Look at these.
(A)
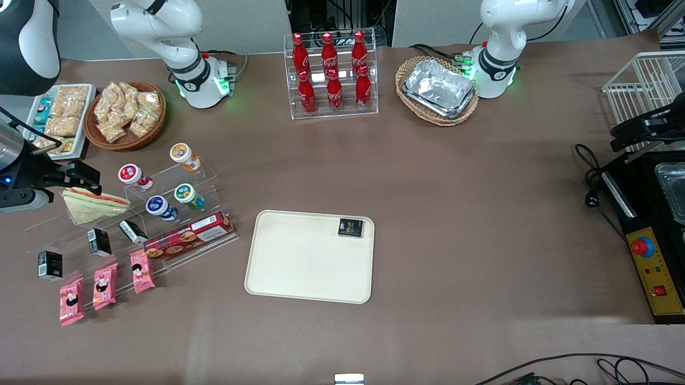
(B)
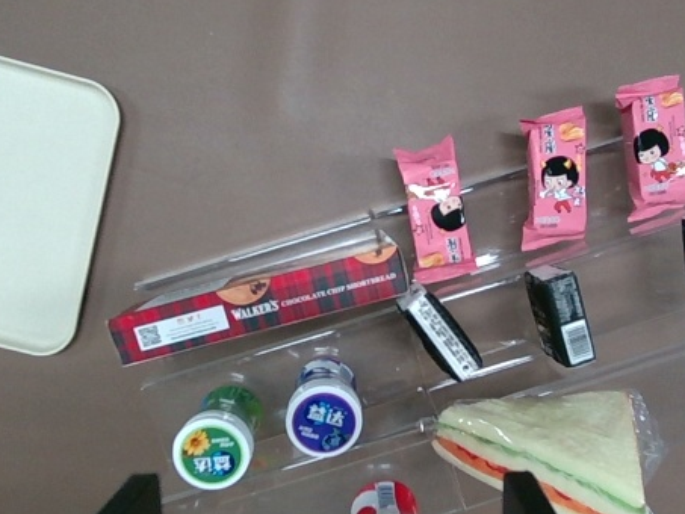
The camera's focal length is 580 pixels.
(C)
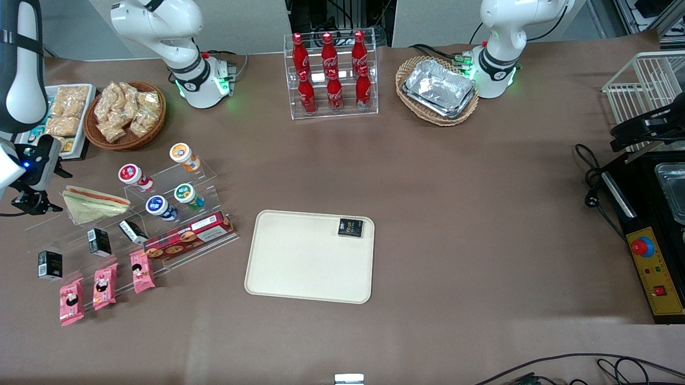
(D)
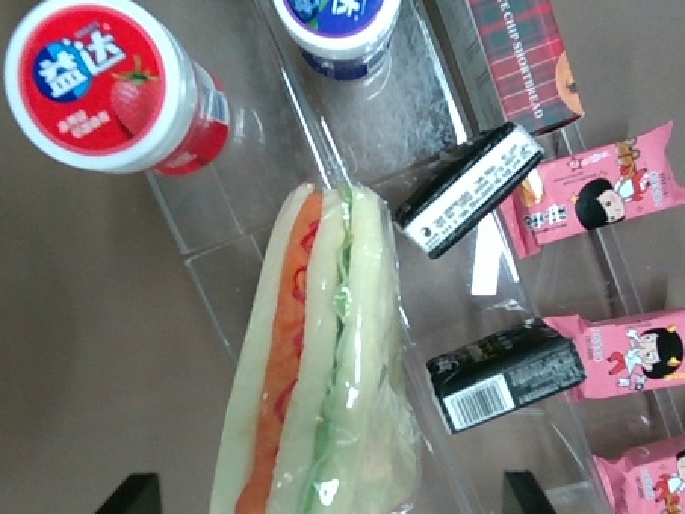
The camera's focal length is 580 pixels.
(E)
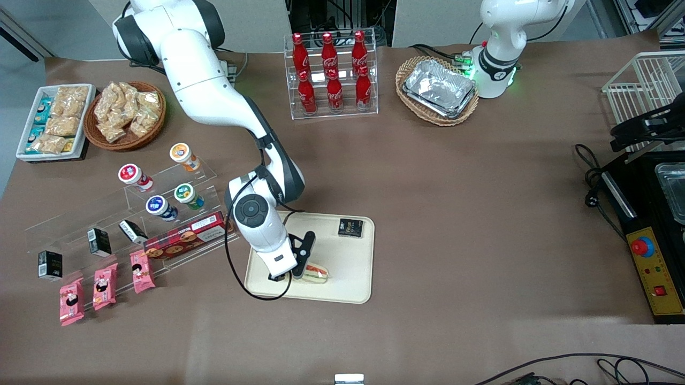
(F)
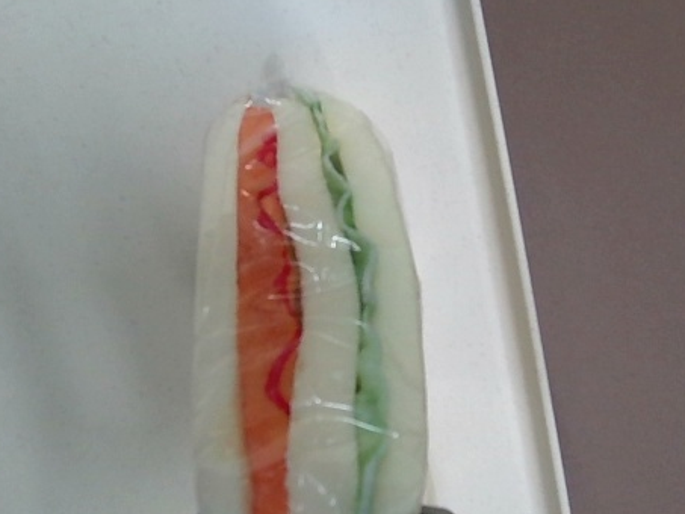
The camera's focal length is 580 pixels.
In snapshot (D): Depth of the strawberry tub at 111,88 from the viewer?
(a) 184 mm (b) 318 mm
a

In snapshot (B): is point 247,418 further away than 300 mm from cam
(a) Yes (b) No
a

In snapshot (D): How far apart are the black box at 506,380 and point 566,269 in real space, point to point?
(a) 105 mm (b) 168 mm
b

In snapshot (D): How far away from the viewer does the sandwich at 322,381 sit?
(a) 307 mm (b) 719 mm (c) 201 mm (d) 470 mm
c

